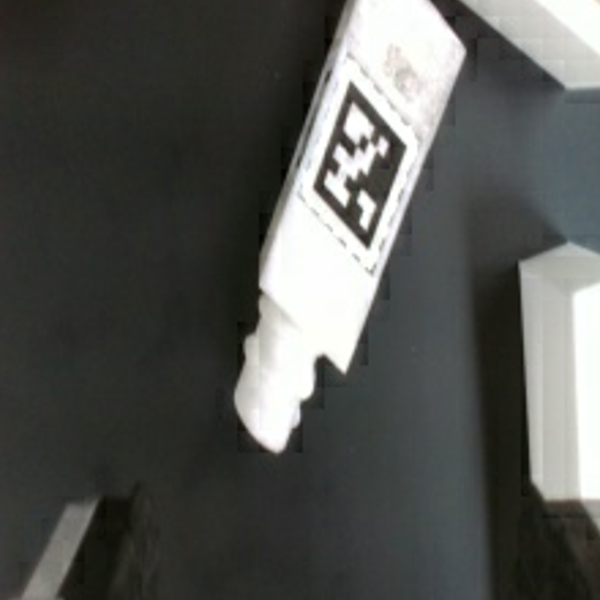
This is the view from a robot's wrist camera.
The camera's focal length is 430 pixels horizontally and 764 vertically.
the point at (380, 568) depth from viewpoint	17.2 cm
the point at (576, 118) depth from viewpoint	15.5 cm
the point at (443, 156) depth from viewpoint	15.4 cm
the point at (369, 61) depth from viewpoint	11.7 cm
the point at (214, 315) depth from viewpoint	15.4 cm
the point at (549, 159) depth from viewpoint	15.7 cm
